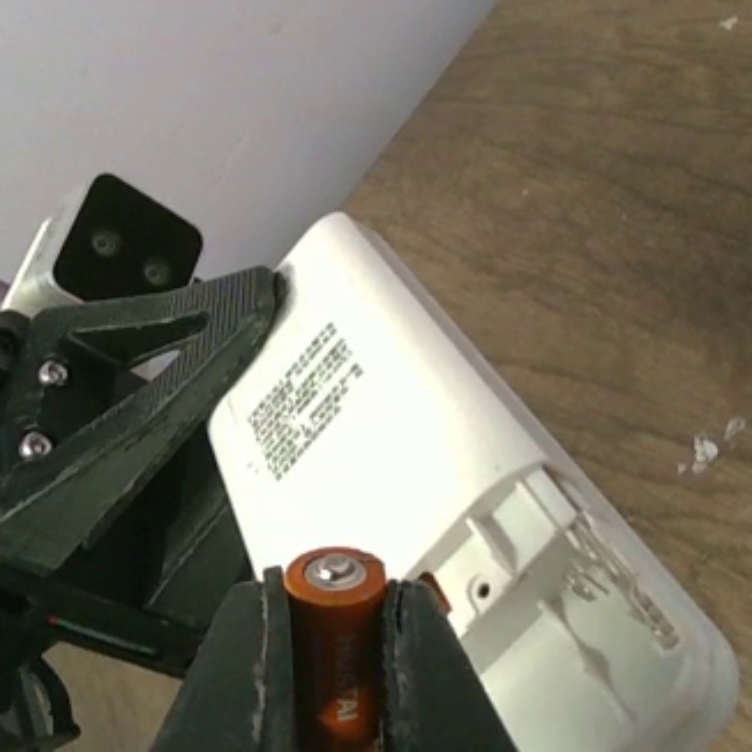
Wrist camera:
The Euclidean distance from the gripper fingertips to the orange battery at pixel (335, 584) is 1 cm.
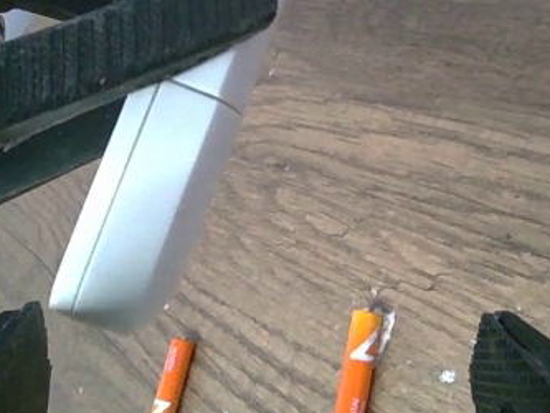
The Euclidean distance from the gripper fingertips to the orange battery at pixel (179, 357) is 20 cm.
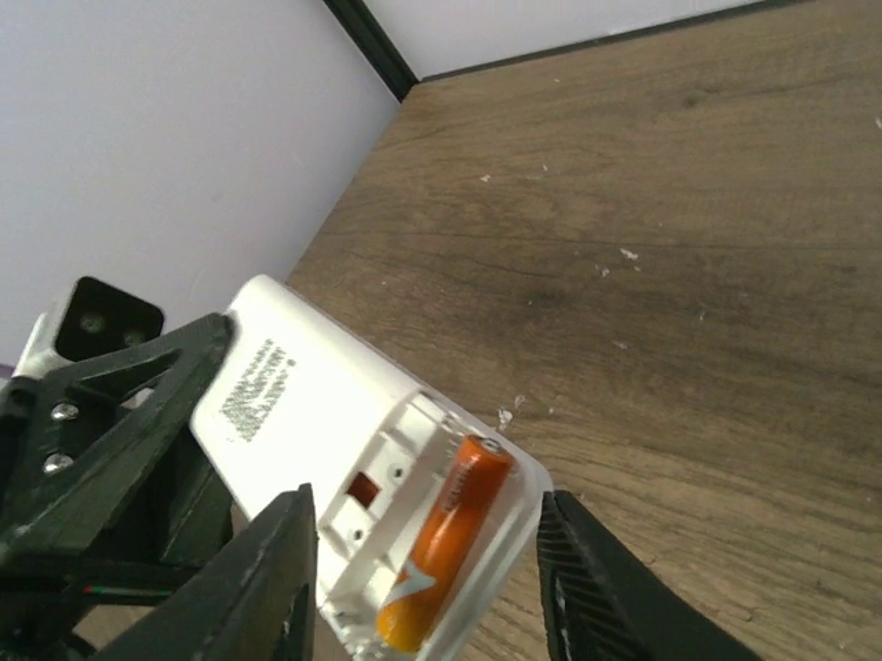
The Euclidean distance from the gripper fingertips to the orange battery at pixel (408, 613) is 2 cm.
